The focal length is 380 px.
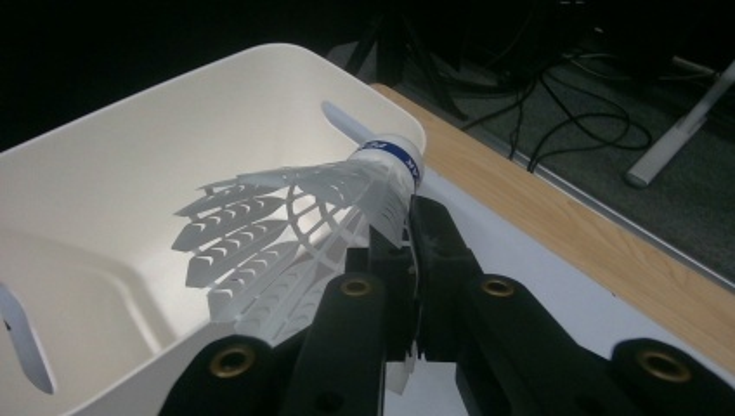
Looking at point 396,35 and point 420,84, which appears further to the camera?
point 420,84

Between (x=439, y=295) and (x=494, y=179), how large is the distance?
39.6 centimetres

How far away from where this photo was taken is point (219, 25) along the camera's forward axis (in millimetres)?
1181

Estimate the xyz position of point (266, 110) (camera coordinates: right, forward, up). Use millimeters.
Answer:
(-94, 350, 90)

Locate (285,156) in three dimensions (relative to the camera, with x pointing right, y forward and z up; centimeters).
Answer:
(-8.5, 39.3, 5.3)

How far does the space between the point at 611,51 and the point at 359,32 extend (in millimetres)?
1165

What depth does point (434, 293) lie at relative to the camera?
7.8cm

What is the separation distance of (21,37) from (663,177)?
188.6 centimetres

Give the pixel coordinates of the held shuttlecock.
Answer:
(295, 226)

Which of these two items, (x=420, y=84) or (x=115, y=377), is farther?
(x=420, y=84)

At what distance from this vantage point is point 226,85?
308mm

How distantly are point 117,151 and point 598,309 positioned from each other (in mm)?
411

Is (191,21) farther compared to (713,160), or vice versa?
(713,160)

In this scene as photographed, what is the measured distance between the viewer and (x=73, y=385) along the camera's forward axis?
0.703 ft

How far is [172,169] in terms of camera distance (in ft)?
1.051

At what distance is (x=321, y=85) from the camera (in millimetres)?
315

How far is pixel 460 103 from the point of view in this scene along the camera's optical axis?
1.525 meters

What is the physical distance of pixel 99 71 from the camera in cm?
104.4
